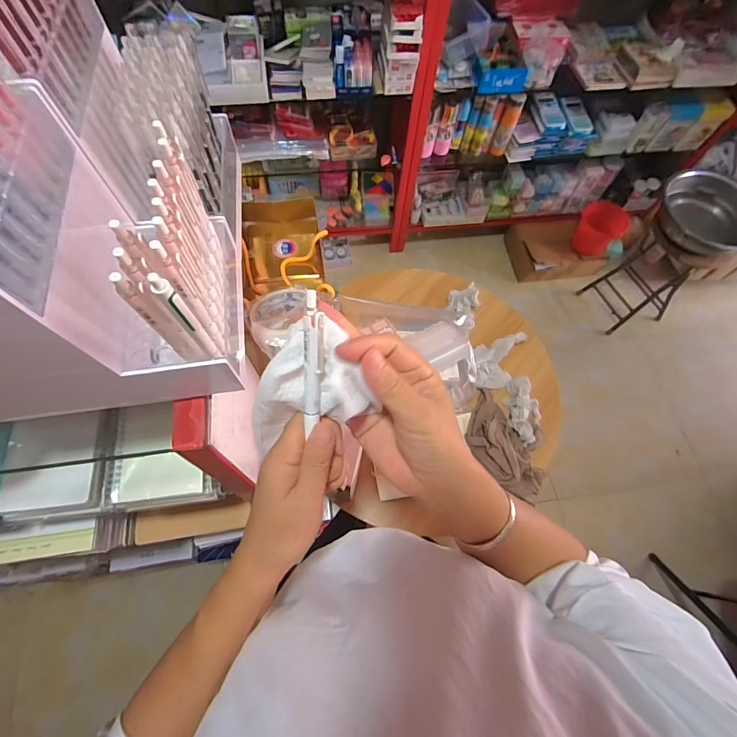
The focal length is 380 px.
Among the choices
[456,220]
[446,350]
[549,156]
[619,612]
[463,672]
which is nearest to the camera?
[463,672]

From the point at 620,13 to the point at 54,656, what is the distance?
2647mm

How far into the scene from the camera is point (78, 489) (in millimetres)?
459

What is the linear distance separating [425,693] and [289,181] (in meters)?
1.680

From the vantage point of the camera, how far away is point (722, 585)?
123.5 centimetres

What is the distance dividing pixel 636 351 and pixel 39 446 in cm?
190.3

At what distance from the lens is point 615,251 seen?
166.8cm

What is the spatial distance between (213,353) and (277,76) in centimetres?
111.8

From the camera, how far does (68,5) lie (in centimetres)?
29.1

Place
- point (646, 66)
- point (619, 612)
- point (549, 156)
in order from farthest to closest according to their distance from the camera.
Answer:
point (549, 156), point (646, 66), point (619, 612)

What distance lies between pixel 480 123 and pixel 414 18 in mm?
411

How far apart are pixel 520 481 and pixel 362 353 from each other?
1.935 ft

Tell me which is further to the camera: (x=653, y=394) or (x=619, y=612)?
(x=653, y=394)

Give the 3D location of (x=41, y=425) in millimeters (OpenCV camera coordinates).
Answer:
(-410, 72, 479)

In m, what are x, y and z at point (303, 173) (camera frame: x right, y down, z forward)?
(-0.264, -0.789, 1.543)

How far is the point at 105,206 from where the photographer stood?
0.293m

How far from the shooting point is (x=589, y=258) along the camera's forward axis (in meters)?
1.580

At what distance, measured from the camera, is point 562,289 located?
1729 millimetres

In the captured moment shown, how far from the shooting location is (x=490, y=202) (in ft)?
5.191

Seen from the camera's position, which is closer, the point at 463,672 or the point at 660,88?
the point at 463,672

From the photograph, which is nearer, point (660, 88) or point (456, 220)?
point (660, 88)

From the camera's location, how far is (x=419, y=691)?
0.698ft

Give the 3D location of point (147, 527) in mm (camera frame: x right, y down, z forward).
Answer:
(-356, 255, 613)
